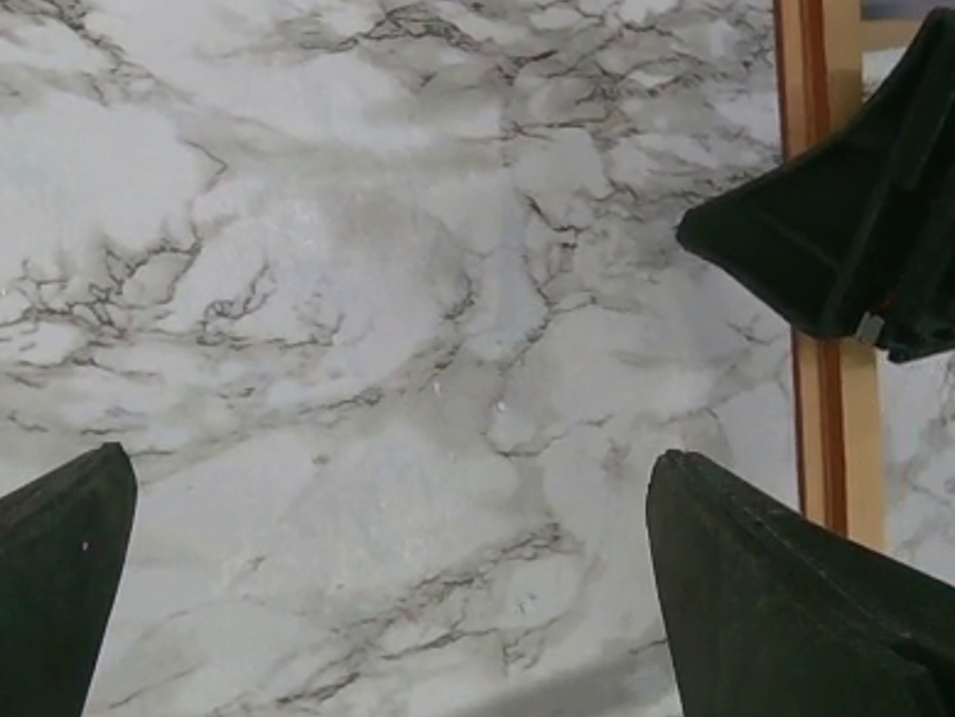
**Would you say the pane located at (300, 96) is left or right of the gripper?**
left

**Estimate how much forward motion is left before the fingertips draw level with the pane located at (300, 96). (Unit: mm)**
200

